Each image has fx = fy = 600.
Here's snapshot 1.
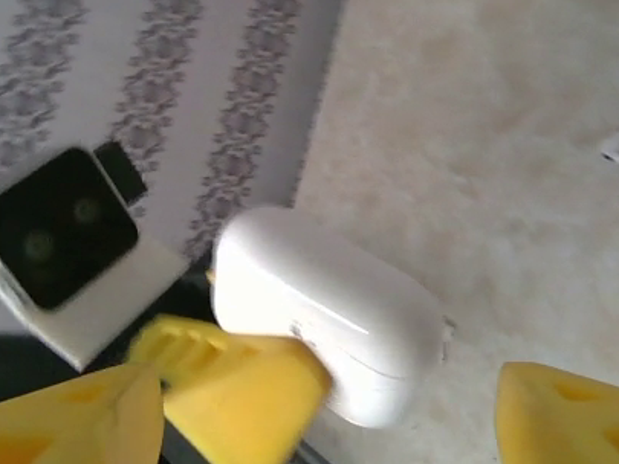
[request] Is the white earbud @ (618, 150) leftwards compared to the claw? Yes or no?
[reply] no
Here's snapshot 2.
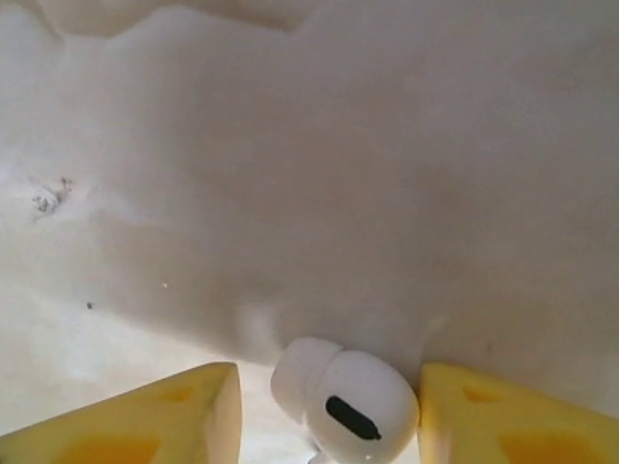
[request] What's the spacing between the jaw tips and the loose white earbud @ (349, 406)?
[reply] ~6 mm
